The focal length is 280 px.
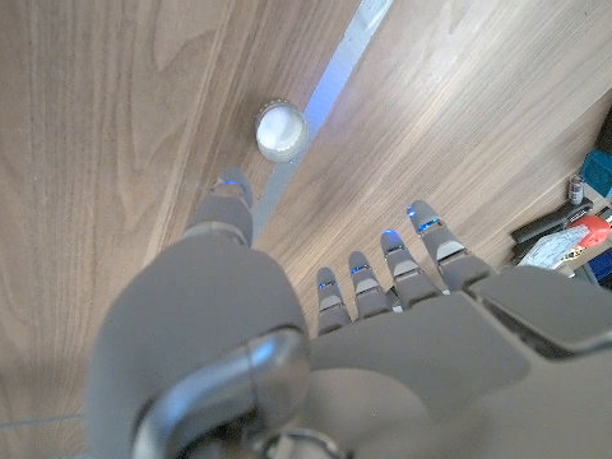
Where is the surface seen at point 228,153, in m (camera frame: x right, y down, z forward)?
(-0.059, -0.053, 0.225)

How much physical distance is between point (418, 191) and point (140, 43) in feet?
0.88

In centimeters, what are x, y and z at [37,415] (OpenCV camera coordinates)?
(-39.9, 25.6, 43.2)

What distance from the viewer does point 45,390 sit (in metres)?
0.39

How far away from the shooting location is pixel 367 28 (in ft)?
0.62

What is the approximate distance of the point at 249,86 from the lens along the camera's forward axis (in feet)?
0.64

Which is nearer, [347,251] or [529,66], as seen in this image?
[529,66]

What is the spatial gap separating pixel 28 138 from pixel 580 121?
1.903 feet

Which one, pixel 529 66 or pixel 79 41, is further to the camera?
pixel 529 66

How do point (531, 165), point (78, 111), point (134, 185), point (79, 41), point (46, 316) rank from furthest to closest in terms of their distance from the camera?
point (531, 165)
point (46, 316)
point (134, 185)
point (78, 111)
point (79, 41)

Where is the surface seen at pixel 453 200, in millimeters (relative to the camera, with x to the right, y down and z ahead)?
(180, -32, 338)

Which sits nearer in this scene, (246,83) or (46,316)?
(246,83)

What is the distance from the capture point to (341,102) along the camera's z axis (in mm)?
219

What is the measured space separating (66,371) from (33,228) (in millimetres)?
244

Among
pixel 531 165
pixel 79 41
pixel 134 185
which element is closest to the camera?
pixel 79 41

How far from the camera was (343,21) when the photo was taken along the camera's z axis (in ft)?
0.60

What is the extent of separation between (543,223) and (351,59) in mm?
555

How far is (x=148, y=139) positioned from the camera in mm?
204

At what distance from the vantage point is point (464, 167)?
302mm

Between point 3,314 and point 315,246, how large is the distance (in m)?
0.31

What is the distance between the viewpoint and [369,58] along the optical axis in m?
0.20

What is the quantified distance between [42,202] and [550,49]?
1.352 feet

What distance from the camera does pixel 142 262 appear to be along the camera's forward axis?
28.0 cm
